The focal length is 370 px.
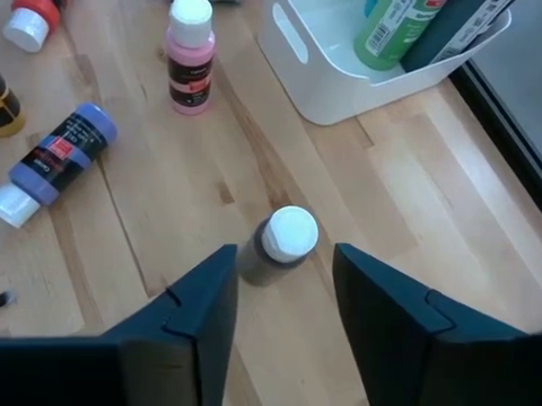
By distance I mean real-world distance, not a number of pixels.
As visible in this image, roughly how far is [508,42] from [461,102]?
5.842 ft

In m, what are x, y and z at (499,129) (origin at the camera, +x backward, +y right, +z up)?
(-0.370, 0.228, 0.074)

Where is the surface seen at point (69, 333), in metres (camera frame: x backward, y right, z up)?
(-0.240, -0.135, -0.087)

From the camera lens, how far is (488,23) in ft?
1.011

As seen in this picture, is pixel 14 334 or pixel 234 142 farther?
pixel 234 142

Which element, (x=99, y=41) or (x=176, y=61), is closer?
(x=176, y=61)

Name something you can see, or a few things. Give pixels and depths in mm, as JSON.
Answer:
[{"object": "white cap", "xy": [281, 241], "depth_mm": 189}]

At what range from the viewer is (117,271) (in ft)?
0.852

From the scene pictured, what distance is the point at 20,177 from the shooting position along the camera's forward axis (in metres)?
0.236

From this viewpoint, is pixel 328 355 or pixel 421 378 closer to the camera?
pixel 421 378

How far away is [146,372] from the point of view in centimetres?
3.9

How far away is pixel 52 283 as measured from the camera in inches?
9.75

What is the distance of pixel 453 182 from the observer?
35.0 centimetres

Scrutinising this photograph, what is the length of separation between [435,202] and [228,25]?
25.9cm

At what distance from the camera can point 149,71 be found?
1.051 ft

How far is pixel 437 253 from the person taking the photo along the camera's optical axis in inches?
12.62

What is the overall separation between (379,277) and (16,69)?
0.341 m

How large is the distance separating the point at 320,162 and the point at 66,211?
0.683 feet
